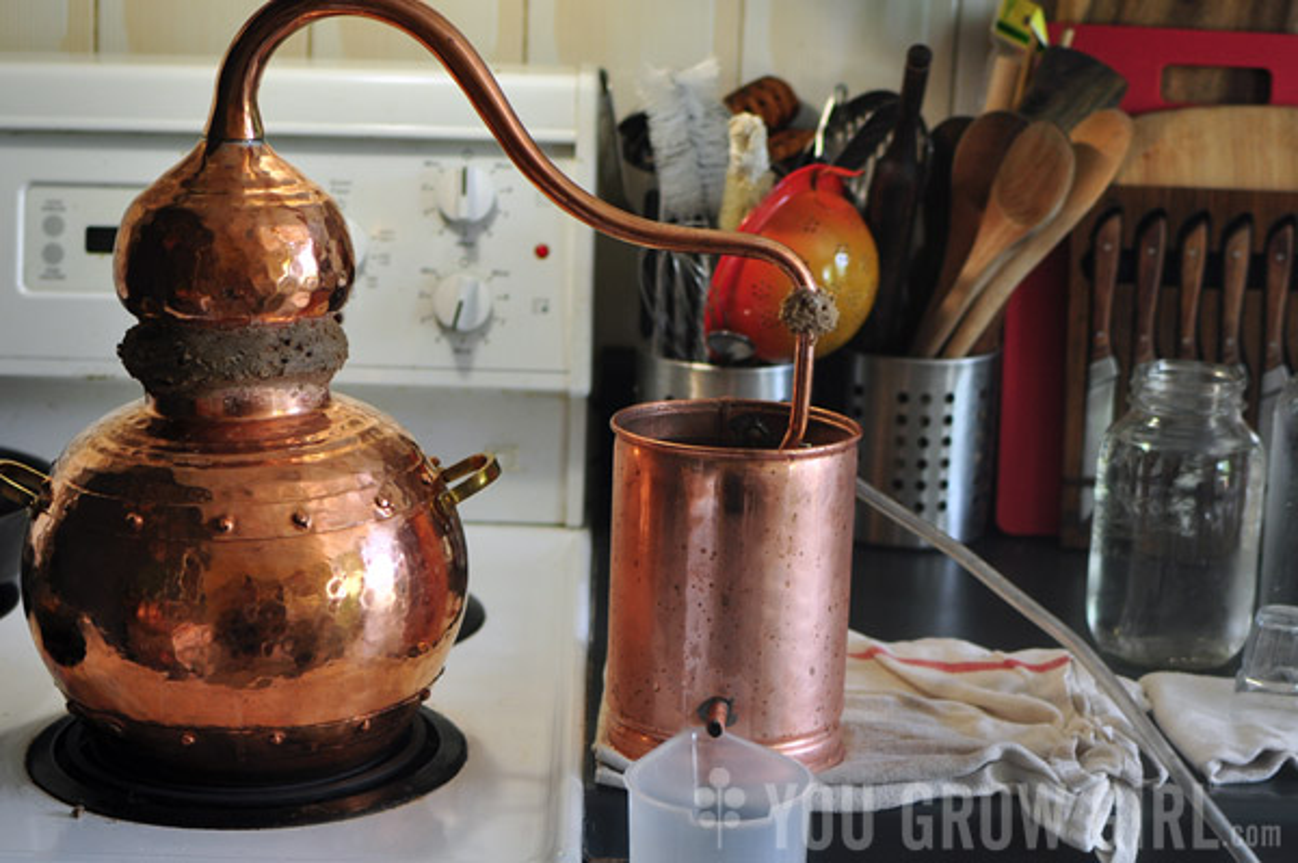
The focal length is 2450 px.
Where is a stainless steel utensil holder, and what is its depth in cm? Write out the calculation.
Pixel: (924, 442)
Edges: (920, 360), (926, 546)
Size in pixels = sqrt((926 - 920)^2 + (546 - 360)^2) = 186 px
True size ≈ 12.9 cm
Depth = focal length * true size / size in pixels = 2450 * 12.9 / 186 = 169.9 cm
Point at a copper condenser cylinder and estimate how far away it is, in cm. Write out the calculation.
Pixel: (730, 576)
Edges: (725, 399), (743, 736)
Size in pixels = sqrt((743 - 725)^2 + (736 - 399)^2) = 337 px
True size ≈ 17.4 cm
Depth = focal length * true size / size in pixels = 2450 * 17.4 / 337 = 126.5 cm
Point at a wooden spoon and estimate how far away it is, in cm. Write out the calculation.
Pixel: (1078, 202)
Edges: (955, 355), (1126, 115)
Size in pixels = sqrt((1126 - 955)^2 + (355 - 115)^2) = 295 px
True size ≈ 20.0 cm
Depth = focal length * true size / size in pixels = 2450 * 20.0 / 295 = 166.1 cm
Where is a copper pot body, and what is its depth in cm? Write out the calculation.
Pixel: (247, 587)
Edges: (22, 582), (464, 587)
Size in pixels = sqrt((464 - 22)^2 + (587 - 582)^2) = 442 px
True size ≈ 21.7 cm
Depth = focal length * true size / size in pixels = 2450 * 21.7 / 442 = 120.3 cm
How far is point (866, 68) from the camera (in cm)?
185.0
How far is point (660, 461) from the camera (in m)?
1.253
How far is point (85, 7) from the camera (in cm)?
182.7
